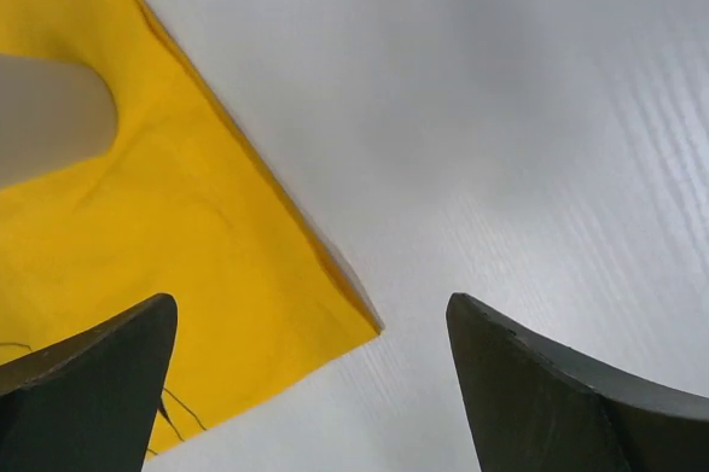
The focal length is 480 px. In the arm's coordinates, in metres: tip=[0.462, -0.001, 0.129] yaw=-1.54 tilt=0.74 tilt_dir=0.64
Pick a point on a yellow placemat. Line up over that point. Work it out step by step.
Yellow placemat: at (179, 213)
Spot straight below the gripper: (411, 225)
Error right in the image ≈ -0.153 m
Error up in the image ≈ -0.010 m (measured in the arm's xy plane; from this camera angle, the point appears above the landing spot)
Image right, in the arm's axes = (cos(yaw), sin(yaw)) = (cos(-1.54), sin(-1.54)) = (0.031, -1.000)
Image up, in the arm's axes = (-sin(yaw), cos(yaw)) = (1.000, 0.031)
Move = error right * image right + error up * image up = -0.153 * (0.031, -1.000) + (-0.010) * (1.000, 0.031) = (-0.015, 0.153) m
Target = tip + move = (0.462, -0.001) + (-0.015, 0.153) = (0.447, 0.152) m
Distance to move = sqrt((-0.015)^2 + 0.153^2) = 0.154 m
Lined up before moving (within 0.02 m)? 0.154 >= 0.02, so no
